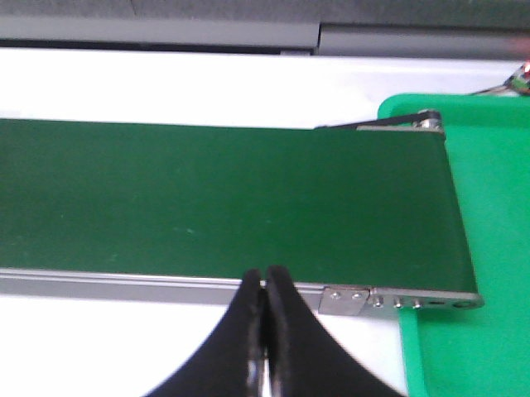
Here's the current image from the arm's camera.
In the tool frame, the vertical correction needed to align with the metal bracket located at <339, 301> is 12.2 cm down.
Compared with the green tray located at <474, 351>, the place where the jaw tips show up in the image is higher.
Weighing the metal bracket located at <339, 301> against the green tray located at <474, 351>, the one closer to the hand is the metal bracket.
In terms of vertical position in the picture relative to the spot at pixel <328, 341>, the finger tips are further up.
